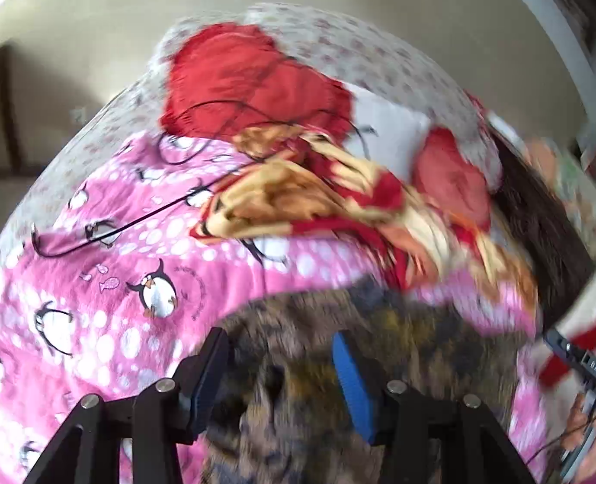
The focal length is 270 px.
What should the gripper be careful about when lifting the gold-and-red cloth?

Not snagging the black cable

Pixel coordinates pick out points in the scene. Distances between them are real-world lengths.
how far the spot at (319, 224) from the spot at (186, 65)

21.5 inches

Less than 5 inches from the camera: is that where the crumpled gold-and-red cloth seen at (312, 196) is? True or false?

false

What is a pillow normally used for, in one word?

Sleeping

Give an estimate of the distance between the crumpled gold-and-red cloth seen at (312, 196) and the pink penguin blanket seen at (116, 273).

8.1 inches

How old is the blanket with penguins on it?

Can't tell from the photo

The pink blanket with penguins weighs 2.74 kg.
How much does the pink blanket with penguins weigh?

The pink blanket with penguins weighs 2.74 kg.

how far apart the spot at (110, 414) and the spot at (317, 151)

14.6 inches

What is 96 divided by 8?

It is 12

